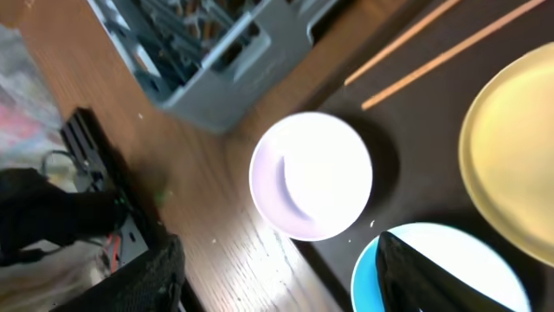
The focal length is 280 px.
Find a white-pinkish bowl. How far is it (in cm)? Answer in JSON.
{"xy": [312, 174], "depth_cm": 29.9}
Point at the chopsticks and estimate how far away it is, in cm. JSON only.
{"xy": [443, 58], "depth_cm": 27.1}
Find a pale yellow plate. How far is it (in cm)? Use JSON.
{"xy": [511, 165], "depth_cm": 23.8}
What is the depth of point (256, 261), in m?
0.327
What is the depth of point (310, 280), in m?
0.299
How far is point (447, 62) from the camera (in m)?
0.269
